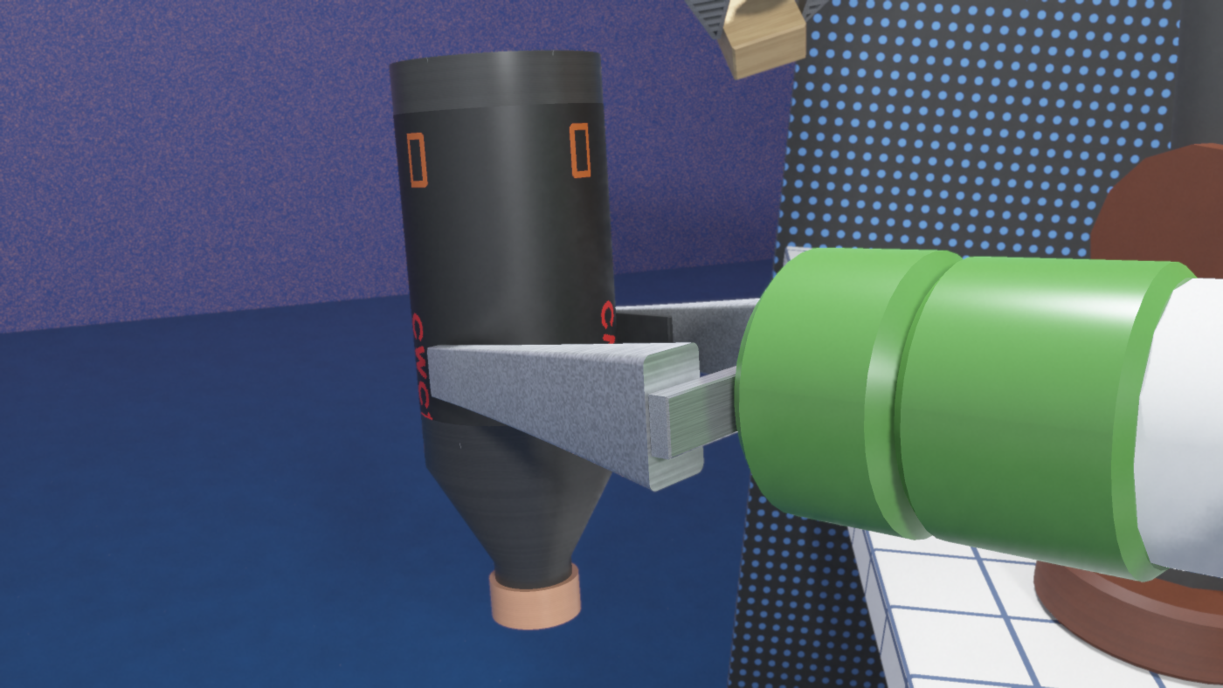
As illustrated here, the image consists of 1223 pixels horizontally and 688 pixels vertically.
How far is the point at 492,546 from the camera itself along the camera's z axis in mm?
360

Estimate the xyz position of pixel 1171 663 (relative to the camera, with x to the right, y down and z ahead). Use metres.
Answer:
(0.247, 0.142, 0.494)

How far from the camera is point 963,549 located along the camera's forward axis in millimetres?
602

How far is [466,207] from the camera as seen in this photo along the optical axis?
32.3 centimetres

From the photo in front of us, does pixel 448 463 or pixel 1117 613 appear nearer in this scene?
pixel 448 463

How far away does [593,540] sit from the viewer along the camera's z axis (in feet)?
6.440

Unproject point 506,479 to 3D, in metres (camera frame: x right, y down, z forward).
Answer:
(-0.032, 0.041, 0.337)

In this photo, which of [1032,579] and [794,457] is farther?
[1032,579]

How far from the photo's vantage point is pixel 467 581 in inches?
71.22

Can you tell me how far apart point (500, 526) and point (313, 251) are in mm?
2902

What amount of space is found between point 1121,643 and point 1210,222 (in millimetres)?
192

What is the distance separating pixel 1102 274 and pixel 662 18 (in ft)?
11.092

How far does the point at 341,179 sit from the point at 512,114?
290.0 cm

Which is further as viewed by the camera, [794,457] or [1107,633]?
[1107,633]

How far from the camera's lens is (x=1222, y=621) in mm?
484

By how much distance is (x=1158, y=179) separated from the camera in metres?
0.471

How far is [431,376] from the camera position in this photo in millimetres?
330
